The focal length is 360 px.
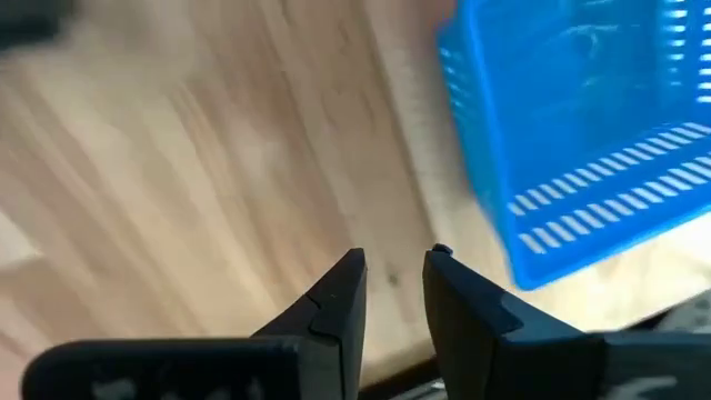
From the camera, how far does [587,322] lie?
33.4 cm

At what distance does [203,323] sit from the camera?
0.248 meters

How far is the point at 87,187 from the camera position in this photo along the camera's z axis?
0.195 m

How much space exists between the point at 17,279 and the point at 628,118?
39.7 centimetres

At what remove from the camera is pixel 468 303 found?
0.071 metres

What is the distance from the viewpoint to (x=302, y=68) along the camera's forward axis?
19.4cm

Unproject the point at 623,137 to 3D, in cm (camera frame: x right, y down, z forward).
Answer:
(18.2, -4.5, 24.7)

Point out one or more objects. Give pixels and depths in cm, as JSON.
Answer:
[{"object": "blue basket", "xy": [589, 146], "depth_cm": 24.7}]

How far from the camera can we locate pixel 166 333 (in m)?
0.245

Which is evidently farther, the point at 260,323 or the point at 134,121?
the point at 260,323

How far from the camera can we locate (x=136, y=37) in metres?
0.172

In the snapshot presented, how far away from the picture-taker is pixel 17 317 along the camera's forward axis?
21.6cm

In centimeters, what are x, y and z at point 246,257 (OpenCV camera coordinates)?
(-7.5, 3.6, 23.4)

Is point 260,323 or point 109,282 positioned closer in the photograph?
point 109,282

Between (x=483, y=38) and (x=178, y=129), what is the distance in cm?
17.9

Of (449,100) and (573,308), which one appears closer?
(449,100)

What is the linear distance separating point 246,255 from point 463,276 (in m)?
0.179

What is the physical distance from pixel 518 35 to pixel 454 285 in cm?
18.9
